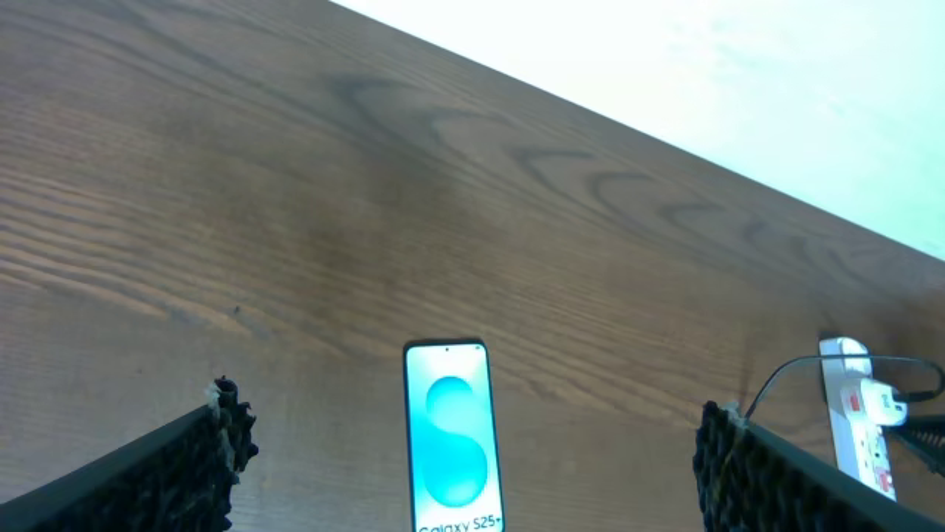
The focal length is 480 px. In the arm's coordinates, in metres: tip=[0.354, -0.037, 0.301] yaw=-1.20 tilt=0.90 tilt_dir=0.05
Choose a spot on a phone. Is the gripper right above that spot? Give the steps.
Phone: pixel (458, 504)
Spot straight below the gripper: (318, 451)
Gap right in the picture ≈ 0.111 m
Gap up in the picture ≈ -0.038 m
Picture right, in the arm's axes = (cos(yaw), sin(yaw)) = (cos(-1.20), sin(-1.20)) = (0.362, -0.932)
Picture up, in the arm's axes = (-sin(yaw), cos(yaw)) = (0.932, 0.362)
Move = gap right × picture right + gap up × picture up = 0.111 × (0.362, -0.932) + (-0.038) × (0.932, 0.362) = (0.005, -0.117) m
Target = tip + move = (0.354, -0.037) + (0.005, -0.117) = (0.359, -0.154) m
Length of the move = √(0.005² + (-0.117)²) = 0.117 m
Lined up (within 0.02 m)? 0.117 ≥ 0.02, so no
